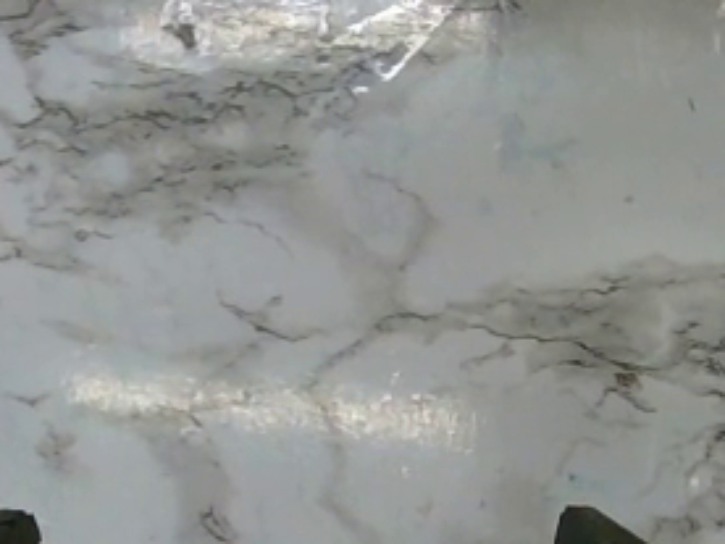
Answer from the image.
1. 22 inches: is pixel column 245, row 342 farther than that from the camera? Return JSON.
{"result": false}
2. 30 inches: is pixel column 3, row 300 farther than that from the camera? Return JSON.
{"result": false}
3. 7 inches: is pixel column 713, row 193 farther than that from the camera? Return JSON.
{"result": true}
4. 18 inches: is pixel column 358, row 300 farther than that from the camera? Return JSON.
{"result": false}
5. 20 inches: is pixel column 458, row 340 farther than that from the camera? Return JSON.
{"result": false}
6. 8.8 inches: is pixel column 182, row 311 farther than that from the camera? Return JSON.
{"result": true}
